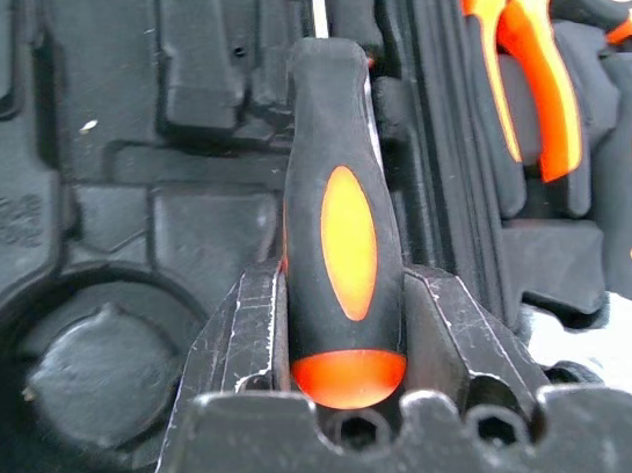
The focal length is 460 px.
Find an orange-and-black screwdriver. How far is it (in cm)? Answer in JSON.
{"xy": [342, 263], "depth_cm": 9.6}
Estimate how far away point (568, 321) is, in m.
0.165
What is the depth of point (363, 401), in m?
0.087
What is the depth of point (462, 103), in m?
0.159
